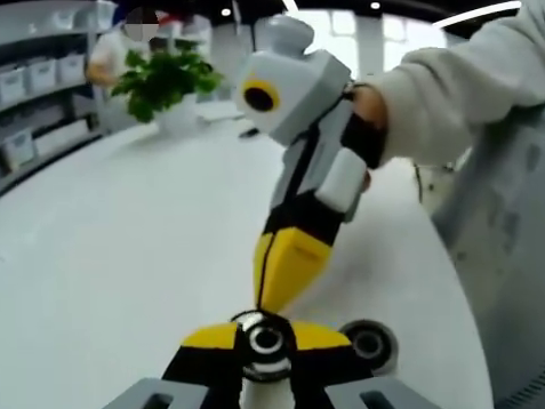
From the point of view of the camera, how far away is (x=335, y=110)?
15.0 centimetres

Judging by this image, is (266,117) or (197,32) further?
(197,32)

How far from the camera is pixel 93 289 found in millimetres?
175

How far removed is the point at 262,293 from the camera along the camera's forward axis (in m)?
0.134

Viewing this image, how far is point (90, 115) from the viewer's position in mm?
2105

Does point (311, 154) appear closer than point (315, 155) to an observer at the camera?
No

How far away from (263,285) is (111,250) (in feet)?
0.646

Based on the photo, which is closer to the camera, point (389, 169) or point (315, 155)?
point (315, 155)

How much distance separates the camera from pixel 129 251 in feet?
0.742

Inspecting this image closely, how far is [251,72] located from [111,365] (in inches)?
8.92

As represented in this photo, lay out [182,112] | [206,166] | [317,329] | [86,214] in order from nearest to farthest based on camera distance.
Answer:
[317,329], [86,214], [206,166], [182,112]

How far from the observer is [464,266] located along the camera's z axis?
7.69 inches

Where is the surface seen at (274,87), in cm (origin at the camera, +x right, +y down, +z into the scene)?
(0.2, -7.8, 14.8)

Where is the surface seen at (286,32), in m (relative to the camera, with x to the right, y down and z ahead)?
(0.011, -0.116, 0.134)

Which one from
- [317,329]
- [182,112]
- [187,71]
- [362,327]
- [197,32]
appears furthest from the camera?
[197,32]

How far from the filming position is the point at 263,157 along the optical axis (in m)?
0.462

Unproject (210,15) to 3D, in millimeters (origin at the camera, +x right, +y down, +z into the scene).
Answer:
(-1256, -4064, 3912)

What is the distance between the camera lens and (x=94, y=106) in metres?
2.130

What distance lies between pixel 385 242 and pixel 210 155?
1.281ft

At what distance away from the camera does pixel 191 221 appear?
27.6 centimetres

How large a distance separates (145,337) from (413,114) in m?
0.264

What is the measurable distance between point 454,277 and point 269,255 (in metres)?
0.177

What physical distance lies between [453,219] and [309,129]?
208mm
